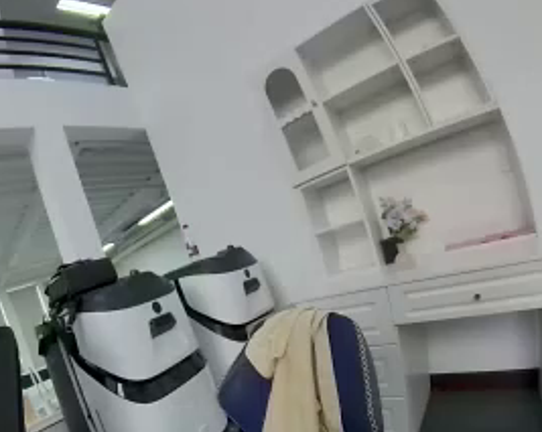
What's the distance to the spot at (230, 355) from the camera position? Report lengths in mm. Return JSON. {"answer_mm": 1426}
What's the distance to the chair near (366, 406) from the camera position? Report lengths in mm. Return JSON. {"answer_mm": 455}
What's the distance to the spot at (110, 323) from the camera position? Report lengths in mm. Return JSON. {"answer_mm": 945}
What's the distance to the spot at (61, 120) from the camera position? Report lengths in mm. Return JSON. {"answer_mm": 1889}
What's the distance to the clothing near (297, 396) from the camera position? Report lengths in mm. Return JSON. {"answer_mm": 554}
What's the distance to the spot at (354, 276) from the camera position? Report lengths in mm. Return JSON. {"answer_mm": 1441}
